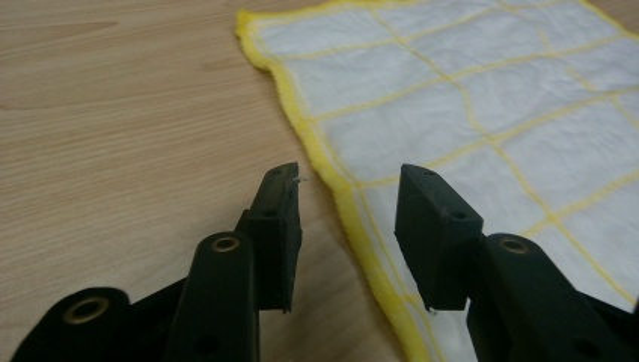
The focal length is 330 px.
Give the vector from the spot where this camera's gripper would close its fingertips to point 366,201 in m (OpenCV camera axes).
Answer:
(0.010, 0.007, 0.028)

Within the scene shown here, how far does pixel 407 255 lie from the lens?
91 millimetres

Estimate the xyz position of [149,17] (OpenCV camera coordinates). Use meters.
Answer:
(-0.101, -0.097, 0.192)

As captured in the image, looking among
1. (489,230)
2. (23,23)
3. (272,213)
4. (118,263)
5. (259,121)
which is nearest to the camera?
(272,213)

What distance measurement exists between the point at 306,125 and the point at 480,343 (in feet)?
0.382

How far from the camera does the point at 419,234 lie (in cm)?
8.4

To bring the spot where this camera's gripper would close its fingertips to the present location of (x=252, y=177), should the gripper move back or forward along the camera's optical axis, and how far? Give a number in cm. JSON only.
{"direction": "forward", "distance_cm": 2.8}

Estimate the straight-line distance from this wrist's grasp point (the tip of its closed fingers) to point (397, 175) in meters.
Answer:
0.045

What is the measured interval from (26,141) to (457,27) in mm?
250

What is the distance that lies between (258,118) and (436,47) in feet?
0.416

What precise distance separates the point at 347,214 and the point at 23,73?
171mm

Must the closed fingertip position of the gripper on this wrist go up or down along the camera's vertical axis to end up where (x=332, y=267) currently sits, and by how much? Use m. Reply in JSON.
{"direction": "down", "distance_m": 0.030}

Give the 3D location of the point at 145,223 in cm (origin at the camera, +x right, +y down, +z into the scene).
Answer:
(-6.6, 1.6, 12.3)

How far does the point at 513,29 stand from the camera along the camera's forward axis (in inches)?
9.01

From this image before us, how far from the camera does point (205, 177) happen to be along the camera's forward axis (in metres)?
0.137

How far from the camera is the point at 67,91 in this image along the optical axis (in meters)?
0.155

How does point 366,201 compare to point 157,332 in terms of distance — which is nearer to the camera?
point 157,332

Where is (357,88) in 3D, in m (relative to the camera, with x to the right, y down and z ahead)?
(0.021, -0.051, 0.178)

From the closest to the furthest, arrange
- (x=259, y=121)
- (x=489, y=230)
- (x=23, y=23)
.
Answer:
1. (x=489, y=230)
2. (x=259, y=121)
3. (x=23, y=23)

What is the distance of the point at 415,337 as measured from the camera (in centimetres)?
11.1

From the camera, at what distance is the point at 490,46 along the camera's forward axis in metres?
0.214

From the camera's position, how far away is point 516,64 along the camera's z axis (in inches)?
8.12

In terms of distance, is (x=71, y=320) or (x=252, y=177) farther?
(x=252, y=177)

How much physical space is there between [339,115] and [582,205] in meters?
0.121

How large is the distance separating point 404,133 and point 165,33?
0.146 m

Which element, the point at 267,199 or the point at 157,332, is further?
the point at 267,199

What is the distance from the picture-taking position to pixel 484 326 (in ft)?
0.216
